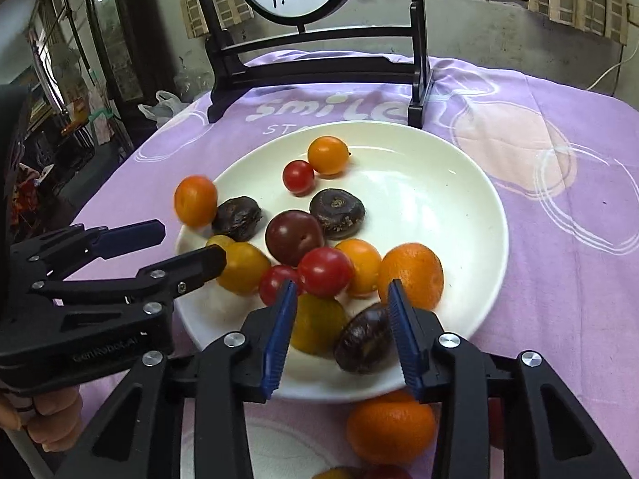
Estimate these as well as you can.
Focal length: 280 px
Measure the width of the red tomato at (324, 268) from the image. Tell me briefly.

Approximately 1.1 inches.

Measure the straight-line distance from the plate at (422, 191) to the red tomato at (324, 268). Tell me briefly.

The distance is about 5.2 inches.

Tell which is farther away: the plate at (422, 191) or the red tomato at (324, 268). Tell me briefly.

Farther: the plate

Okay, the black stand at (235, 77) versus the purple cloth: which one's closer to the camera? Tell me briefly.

It's the purple cloth.

